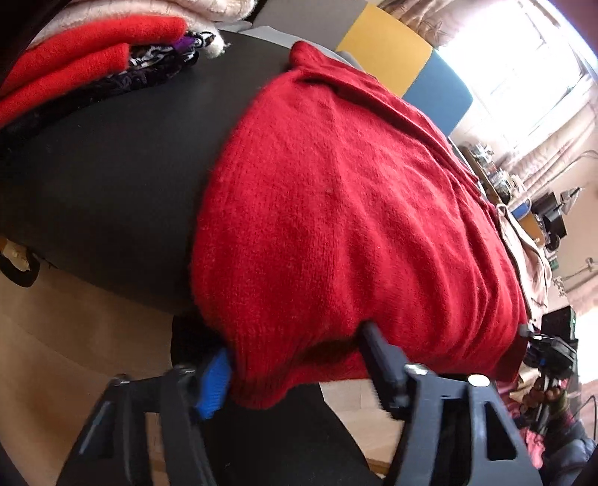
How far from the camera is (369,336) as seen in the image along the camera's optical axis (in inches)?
3.71

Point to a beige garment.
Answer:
(523,254)

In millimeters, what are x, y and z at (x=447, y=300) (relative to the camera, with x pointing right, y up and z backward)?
(101, -26, -131)

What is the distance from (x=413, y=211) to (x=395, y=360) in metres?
0.122

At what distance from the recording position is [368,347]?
90 millimetres

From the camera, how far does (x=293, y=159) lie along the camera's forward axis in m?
0.122

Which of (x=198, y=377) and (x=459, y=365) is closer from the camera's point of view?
(x=198, y=377)

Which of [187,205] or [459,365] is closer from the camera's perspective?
[187,205]

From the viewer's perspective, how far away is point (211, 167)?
0.353ft

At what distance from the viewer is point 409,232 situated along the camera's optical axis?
136 mm

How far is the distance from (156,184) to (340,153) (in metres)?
0.118

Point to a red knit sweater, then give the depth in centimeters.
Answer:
(355,209), 12.0 centimeters

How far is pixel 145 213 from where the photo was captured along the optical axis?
0.285ft

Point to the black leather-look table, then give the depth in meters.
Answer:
[112,168], 0.081 meters

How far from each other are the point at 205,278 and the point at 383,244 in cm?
9.4

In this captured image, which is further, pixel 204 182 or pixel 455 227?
pixel 455 227

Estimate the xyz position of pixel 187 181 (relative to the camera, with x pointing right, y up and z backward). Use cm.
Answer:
(-5.5, 3.9, -9.9)

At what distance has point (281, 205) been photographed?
105 mm

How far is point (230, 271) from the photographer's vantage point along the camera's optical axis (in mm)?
88
